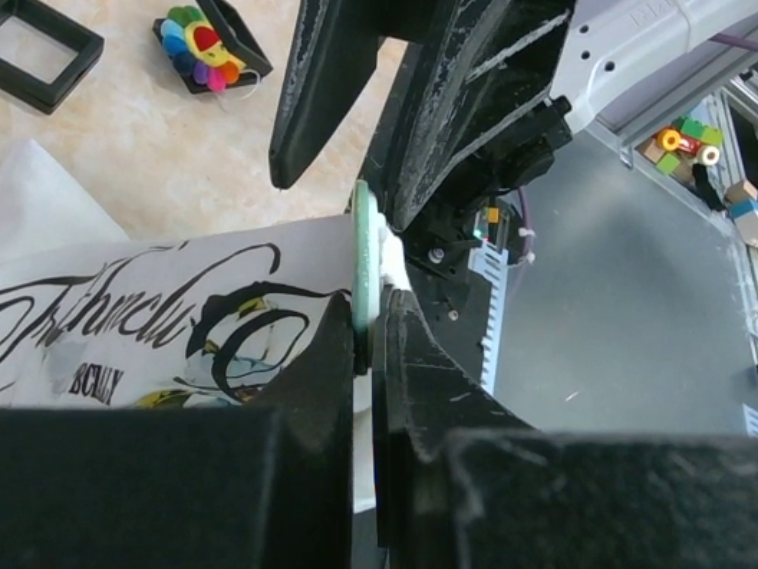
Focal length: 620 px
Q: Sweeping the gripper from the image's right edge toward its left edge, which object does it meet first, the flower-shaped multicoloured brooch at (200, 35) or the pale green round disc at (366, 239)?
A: the pale green round disc
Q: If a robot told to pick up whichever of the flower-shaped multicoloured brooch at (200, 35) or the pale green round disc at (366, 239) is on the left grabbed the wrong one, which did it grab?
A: the pale green round disc
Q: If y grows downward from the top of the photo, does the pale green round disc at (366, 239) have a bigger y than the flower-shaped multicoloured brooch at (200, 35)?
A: yes
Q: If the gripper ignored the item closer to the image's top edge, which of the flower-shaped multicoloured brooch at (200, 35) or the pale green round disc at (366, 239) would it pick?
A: the pale green round disc
